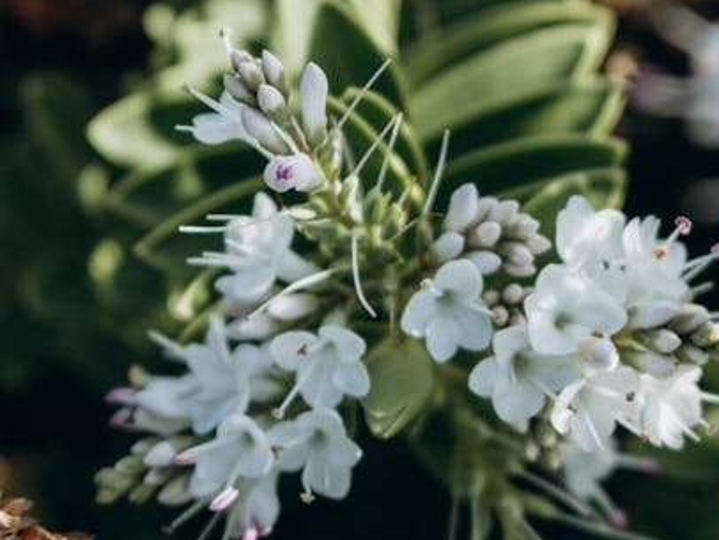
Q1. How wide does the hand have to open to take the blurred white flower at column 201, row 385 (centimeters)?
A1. 0.9

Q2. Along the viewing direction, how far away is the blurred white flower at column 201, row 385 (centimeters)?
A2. 23.1

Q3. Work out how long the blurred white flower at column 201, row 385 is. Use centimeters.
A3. 1.5

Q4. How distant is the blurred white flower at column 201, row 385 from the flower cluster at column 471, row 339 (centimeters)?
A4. 3.2

